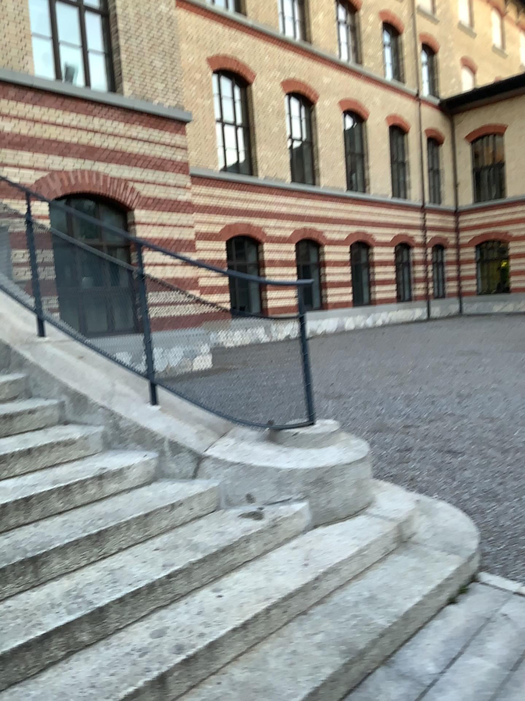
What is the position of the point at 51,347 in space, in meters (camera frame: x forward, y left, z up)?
(3.72, 1.34, -0.03)

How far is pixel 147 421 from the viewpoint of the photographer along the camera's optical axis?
3232mm

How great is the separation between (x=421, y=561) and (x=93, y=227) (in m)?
2.71

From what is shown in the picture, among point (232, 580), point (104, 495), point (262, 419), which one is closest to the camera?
point (232, 580)

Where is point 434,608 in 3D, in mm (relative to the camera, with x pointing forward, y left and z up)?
(2650, -792, -1209)

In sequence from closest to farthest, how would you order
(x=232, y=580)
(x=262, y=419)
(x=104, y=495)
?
(x=232, y=580) → (x=104, y=495) → (x=262, y=419)

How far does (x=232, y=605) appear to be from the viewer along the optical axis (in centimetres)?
231

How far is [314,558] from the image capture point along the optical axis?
8.80 ft

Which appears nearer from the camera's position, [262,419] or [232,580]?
[232,580]

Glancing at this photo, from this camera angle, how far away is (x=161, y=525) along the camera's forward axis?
2730 millimetres

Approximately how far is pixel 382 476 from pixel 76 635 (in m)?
2.95

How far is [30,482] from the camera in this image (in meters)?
2.73

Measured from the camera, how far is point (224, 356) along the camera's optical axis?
11.1 feet

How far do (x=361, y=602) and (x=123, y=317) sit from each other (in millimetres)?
2118

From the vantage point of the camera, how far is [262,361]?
339 centimetres

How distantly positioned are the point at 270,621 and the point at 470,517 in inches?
77.5

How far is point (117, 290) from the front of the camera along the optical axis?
142 inches

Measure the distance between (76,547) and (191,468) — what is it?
78cm

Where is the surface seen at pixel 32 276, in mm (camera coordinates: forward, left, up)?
(4168, 1641, 475)

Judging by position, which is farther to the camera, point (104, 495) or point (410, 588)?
point (104, 495)

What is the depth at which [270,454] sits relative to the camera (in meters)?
3.14

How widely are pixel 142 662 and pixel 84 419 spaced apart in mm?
1605

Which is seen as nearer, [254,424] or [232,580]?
[232,580]
